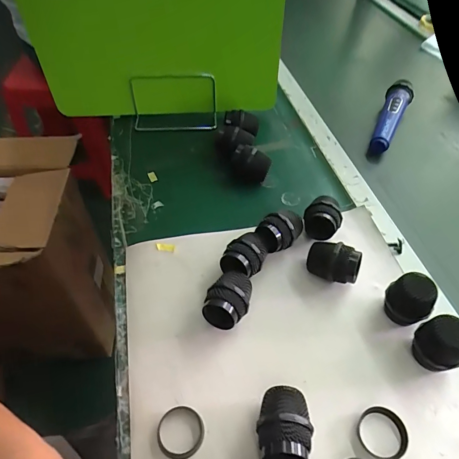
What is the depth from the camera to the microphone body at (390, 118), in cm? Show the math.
Opposite edges: (407, 80), (368, 157)
Real size parallel to the image plane: about 15.6 cm
Size in the image = sqrt((407 - 368)^2 + (157 - 80)^2) = 86 px
Focal length: about 360 px
Distance from the camera = focal length * real size / size in the image = 360 * 15.6 / 86 = 65.3 cm
